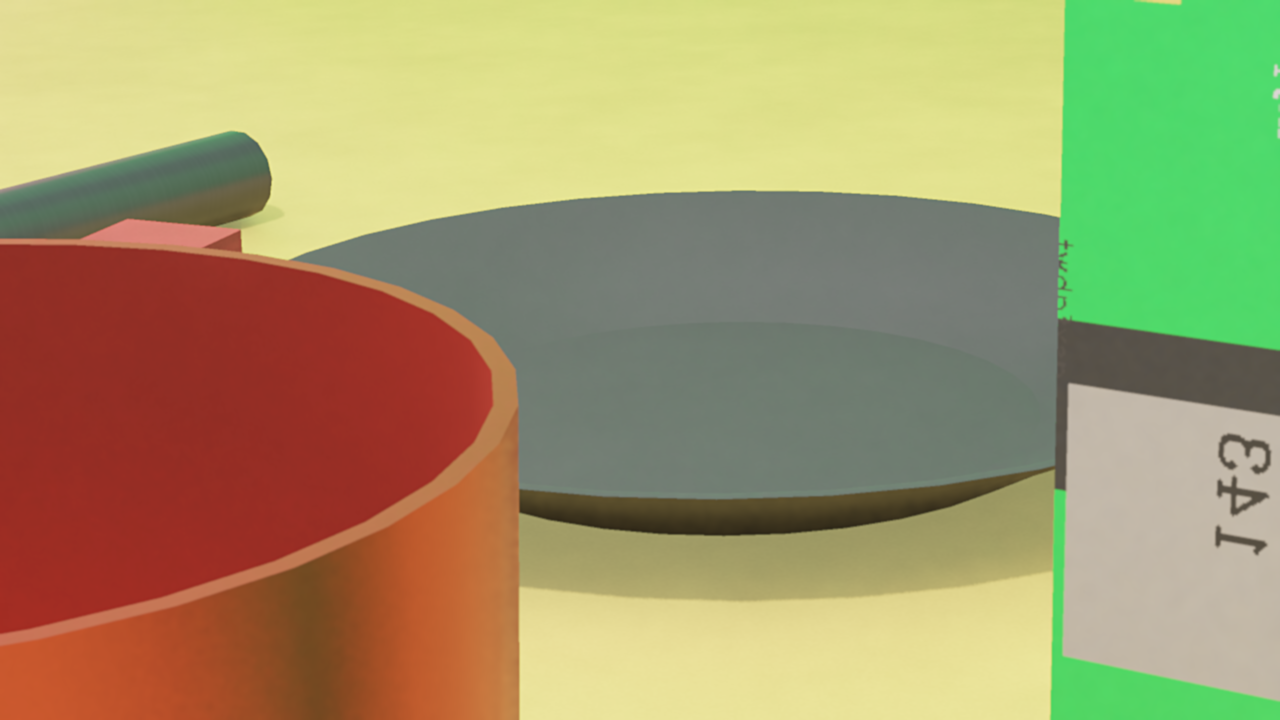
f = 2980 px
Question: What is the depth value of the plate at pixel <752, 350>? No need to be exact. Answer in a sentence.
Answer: The plate at pixel <752, 350> lies at roughly 70 cm from the camera.

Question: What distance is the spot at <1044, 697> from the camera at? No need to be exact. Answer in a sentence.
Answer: From the lens, the spot at <1044, 697> is about 51 cm away.

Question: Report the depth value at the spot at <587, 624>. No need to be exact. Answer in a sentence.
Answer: The estimated depth of the spot at <587, 624> from the camera is 55 cm.

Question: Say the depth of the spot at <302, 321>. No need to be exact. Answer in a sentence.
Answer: From the viewpoint of this photo, the spot at <302, 321> is 43 cm away.

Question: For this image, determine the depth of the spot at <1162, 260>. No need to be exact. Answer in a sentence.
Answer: Measured from the camera, the spot at <1162, 260> is 30 cm away.

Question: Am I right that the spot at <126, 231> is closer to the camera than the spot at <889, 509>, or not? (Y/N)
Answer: N

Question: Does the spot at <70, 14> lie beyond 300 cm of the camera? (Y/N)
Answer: N

